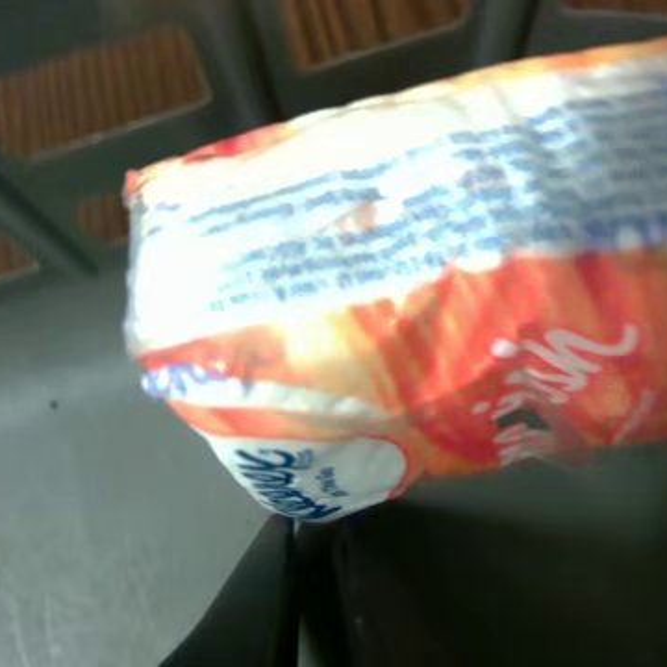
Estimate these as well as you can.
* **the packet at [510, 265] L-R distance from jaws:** Right 1.8 cm.
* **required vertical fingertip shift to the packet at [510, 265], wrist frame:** Up 5.5 cm.
